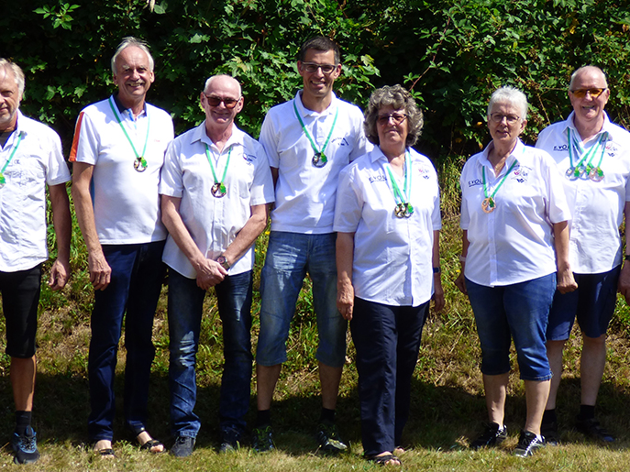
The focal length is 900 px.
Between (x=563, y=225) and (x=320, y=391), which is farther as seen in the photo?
(x=320, y=391)

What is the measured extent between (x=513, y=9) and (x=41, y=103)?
408cm

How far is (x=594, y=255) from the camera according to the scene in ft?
17.3

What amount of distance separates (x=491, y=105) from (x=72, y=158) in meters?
2.40

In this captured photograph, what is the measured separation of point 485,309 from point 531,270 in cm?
37

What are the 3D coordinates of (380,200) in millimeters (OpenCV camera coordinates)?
(362, -199, 4970)

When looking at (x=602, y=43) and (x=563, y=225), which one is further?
(x=602, y=43)

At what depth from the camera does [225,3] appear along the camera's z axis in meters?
7.18

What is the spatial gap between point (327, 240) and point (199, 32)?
9.16 ft

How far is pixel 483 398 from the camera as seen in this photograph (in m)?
6.27

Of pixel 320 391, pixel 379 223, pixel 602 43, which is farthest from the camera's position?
pixel 602 43

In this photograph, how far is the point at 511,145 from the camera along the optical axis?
201 inches

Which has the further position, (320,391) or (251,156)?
(320,391)

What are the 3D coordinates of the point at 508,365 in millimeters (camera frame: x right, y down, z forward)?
(1173, 783, 5412)

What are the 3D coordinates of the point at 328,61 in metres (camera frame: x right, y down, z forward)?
(0.08, -1.00, 5.13)

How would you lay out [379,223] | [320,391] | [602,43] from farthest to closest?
1. [602,43]
2. [320,391]
3. [379,223]

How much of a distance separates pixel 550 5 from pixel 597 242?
3.37 m

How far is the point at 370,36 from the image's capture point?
7.82m

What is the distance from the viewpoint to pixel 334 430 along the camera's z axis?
5536mm

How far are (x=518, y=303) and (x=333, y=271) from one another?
1075 mm

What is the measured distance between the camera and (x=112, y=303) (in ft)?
16.9

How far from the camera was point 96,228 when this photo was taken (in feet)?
16.7

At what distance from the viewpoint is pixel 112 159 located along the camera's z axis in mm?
5039
